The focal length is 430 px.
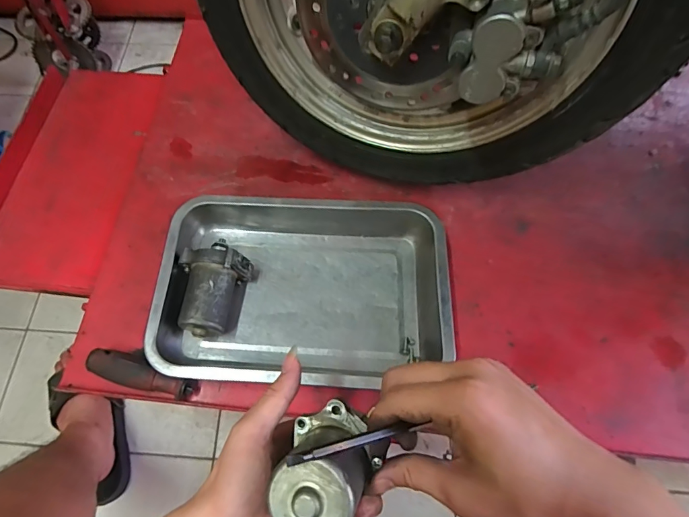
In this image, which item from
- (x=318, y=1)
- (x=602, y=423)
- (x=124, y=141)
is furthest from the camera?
(x=124, y=141)

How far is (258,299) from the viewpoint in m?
0.486

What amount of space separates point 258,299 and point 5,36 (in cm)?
120.8

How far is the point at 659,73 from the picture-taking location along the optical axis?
0.360 m

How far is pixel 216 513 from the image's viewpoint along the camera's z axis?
244 mm

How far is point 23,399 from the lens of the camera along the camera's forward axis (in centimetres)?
71.6

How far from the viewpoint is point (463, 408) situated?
0.240 m

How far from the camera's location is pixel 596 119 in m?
0.403

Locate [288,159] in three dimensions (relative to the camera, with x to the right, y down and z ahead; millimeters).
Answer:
(-77, -134, 575)

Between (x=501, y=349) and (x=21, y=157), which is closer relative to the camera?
(x=501, y=349)

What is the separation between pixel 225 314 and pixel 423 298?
0.715ft

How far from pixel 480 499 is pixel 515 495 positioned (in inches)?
0.71

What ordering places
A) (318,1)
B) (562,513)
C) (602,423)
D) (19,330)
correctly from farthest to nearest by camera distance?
(19,330), (602,423), (318,1), (562,513)

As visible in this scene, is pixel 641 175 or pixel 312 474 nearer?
pixel 312 474

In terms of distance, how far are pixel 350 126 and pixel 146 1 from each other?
976 mm

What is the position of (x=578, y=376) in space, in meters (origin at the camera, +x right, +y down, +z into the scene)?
(0.244, 0.125, 0.479)

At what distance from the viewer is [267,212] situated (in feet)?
1.658

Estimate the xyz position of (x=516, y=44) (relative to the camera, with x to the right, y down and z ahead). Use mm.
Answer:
(116, -146, 305)

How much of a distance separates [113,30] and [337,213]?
3.337 feet

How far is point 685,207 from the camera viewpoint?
0.567 meters

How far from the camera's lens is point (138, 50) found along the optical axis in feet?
3.535

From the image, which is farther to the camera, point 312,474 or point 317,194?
point 317,194

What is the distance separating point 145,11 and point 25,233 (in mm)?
909
